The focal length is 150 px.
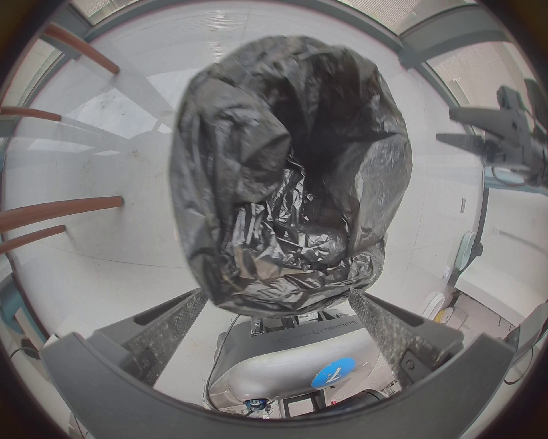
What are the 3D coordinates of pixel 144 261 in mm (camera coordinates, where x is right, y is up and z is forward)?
(-368, -119, 329)

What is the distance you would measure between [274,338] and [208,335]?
13.58 inches

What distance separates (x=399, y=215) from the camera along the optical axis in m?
0.462

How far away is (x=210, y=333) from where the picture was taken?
422 mm

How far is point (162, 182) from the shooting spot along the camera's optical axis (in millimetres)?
300

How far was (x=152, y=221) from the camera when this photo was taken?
0.314 metres

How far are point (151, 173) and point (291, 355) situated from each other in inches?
19.32

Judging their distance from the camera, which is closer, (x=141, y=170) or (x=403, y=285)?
(x=141, y=170)

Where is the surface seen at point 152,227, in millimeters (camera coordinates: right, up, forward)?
(-314, -21, 317)

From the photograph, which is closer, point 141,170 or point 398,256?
point 141,170

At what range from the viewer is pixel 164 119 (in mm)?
264

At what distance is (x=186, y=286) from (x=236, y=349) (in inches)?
8.97

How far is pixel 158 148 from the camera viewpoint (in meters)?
0.278

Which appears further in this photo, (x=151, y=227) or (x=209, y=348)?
(x=209, y=348)

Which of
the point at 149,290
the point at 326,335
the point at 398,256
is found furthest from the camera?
the point at 398,256

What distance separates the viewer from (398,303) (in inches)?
25.02

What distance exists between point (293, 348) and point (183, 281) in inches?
13.15

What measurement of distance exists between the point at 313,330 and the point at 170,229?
1.332 feet

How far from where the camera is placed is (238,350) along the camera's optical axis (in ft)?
0.794

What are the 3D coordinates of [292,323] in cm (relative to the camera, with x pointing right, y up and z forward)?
(4.4, -24.2, 30.3)

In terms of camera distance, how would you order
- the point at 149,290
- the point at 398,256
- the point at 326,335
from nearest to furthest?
the point at 326,335 < the point at 149,290 < the point at 398,256

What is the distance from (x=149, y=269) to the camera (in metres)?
0.337

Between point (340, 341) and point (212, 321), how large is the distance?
1.301ft
